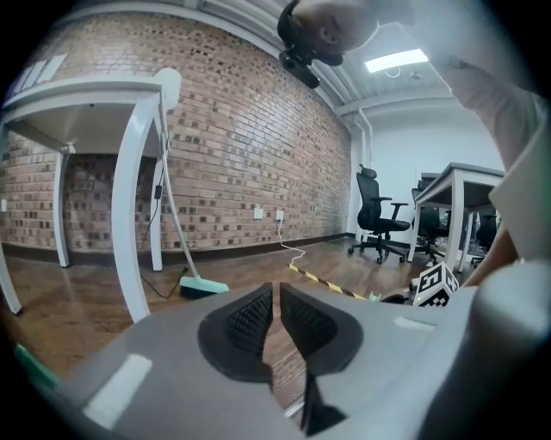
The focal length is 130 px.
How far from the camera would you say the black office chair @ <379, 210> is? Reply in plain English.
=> Approximately 142 cm.
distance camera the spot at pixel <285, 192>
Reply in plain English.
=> Approximately 133 cm.
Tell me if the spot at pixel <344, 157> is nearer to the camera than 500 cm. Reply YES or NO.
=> YES
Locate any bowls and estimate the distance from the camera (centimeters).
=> This photo doesn't show any bowls.
